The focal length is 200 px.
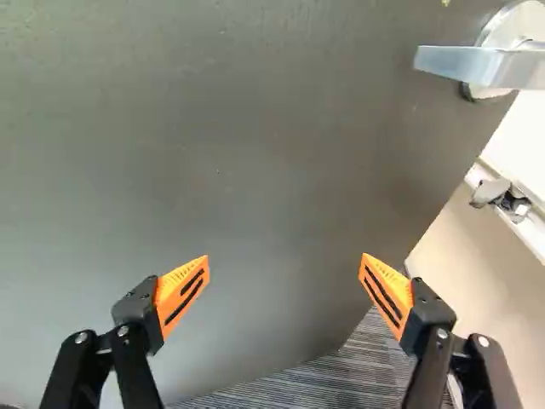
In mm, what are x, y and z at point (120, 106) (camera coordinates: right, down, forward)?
(-113, -75, 142)

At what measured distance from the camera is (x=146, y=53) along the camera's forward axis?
12.7 cm

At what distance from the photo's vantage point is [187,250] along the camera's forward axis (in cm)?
24.9

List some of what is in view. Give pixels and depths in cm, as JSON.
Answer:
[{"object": "dark door panel", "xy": [220, 169], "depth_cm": 19.2}, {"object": "handle", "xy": [477, 64], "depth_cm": 13.8}]

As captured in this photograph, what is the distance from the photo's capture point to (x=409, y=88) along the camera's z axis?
0.188m

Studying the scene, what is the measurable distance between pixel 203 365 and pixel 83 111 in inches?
24.36

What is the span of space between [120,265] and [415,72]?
366 mm

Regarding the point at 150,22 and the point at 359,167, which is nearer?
the point at 150,22

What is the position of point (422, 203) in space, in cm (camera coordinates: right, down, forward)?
(22.3, -1.6, 31.8)

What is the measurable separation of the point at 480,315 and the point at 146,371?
1.070 m

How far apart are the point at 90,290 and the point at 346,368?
93.0 centimetres

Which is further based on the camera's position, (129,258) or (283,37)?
(129,258)

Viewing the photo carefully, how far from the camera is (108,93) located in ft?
0.443

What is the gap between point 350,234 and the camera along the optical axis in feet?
1.055

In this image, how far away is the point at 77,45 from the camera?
0.116m

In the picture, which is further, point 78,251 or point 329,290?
point 329,290

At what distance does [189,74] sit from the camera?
14.0 centimetres

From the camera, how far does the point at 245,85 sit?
153 millimetres
